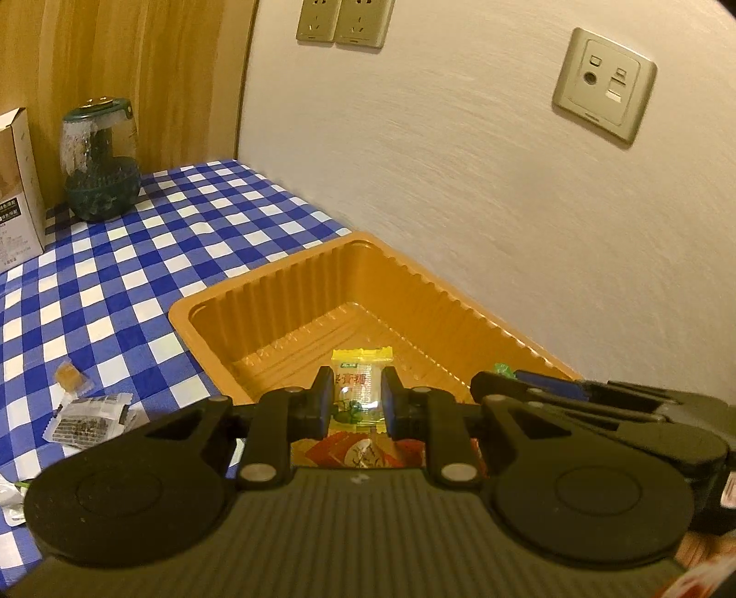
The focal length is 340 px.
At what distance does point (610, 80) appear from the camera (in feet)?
0.644

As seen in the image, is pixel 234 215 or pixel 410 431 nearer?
pixel 410 431

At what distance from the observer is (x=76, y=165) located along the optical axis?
317 mm

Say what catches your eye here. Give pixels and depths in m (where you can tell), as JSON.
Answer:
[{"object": "red snack packet", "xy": [364, 451], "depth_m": 0.210}, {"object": "grey snack packet", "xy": [88, 416], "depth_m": 0.165}, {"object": "orange plastic tray", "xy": [295, 295], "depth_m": 0.305}, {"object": "yellow-wrapped candy", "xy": [359, 391], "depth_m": 0.142}, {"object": "dark glass jar", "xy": [101, 161]}, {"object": "small amber candy", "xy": [69, 375], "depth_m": 0.206}]

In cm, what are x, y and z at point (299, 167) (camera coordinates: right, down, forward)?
(-9.5, -19.8, 52.3)

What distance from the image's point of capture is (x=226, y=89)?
523 mm

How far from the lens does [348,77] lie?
395 mm

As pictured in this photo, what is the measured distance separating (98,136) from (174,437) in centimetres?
44.2

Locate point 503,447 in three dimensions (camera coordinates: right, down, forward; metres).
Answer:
(0.036, 0.039, 0.072)

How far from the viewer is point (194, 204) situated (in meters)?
0.467

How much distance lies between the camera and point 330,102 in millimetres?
432

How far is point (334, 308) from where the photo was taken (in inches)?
13.82

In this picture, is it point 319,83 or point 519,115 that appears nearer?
point 519,115

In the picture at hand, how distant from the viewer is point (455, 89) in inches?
12.24

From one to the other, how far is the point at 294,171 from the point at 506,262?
0.366m

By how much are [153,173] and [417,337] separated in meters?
0.533

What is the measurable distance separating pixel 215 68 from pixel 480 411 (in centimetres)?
64.7

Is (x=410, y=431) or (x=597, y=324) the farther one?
(x=597, y=324)
